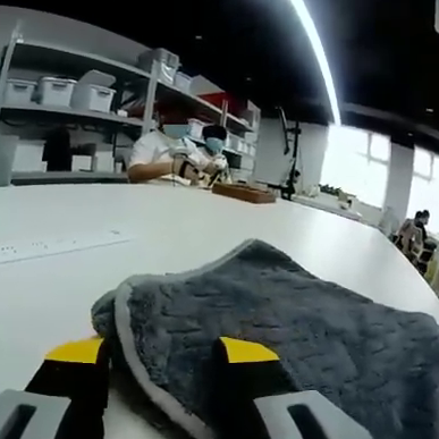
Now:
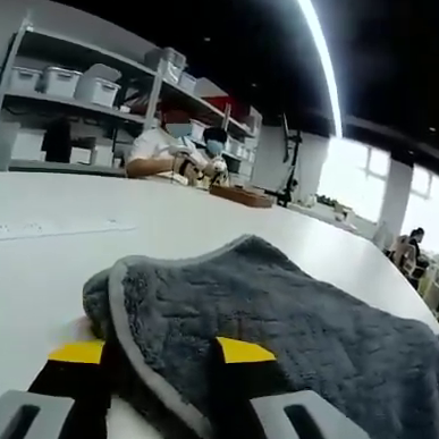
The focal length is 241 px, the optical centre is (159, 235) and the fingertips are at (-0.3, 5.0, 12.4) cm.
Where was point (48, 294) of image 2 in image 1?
[54, 312]
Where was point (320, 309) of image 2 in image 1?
[323, 311]
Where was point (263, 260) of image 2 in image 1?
[267, 263]
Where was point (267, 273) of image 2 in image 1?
[270, 278]
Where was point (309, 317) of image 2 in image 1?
[312, 321]
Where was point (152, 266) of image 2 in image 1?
[156, 283]
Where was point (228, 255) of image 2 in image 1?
[231, 263]
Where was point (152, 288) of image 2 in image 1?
[157, 306]
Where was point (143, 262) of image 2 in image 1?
[147, 281]
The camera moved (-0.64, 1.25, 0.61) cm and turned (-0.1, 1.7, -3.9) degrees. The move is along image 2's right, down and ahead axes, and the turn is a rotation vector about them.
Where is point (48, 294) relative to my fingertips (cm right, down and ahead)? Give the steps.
In image 1: (54, 312)
Lens distortion: too large to triangulate
Depth by eye ≈ 15.7 cm
Right of the camera ≈ -8.1 cm
Down from the camera ≈ 4.2 cm
Offset = (right, down, depth) - fingertips = (-8.1, 4.2, 15.7) - (-0.3, 5.0, 12.4) = (-7.8, -0.8, 3.3) cm
Between the fingers? no
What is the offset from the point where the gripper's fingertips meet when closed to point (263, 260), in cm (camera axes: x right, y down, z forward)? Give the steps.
In image 1: (267, 263)
Lens distortion: too large to triangulate
Depth by eye ≈ 24.8 cm
Right of the camera ≈ 11.5 cm
Down from the camera ≈ 2.7 cm
Offset = (right, down, depth) - fingertips = (11.5, 2.7, 24.8) - (-0.3, 5.0, 12.4) = (11.8, -2.3, 12.4) cm
Between the fingers? no
